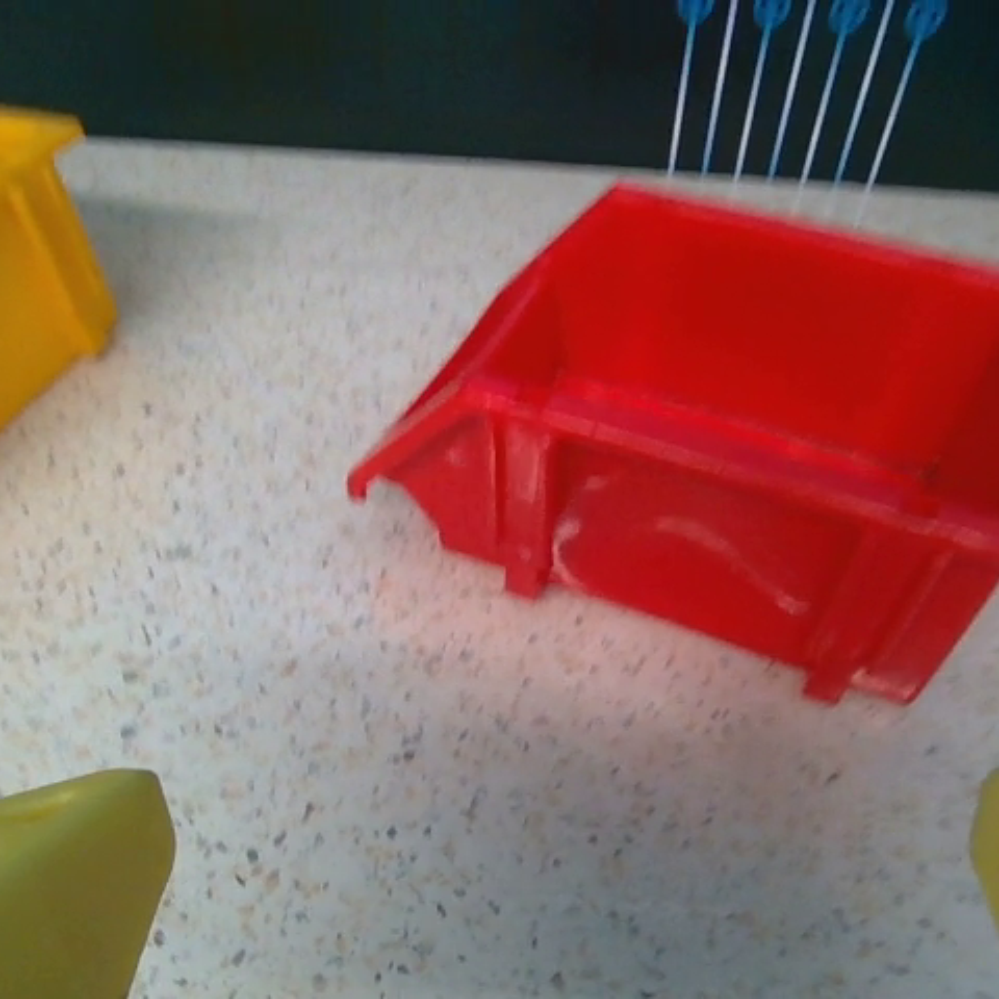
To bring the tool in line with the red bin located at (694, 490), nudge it right.
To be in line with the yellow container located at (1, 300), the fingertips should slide 18.8 cm to the left.
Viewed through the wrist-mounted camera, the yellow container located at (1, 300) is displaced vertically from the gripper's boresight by 1.5 cm up.
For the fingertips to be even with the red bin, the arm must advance 10.9 cm.
